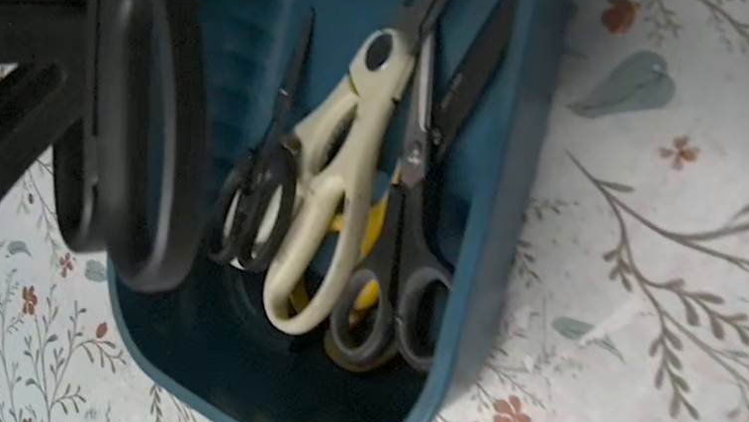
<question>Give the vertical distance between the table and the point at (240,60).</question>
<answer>2.1 cm</answer>
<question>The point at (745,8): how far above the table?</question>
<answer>0.0 cm</answer>
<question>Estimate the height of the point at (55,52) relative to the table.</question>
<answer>16.4 cm</answer>
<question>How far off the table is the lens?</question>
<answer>24.3 cm</answer>
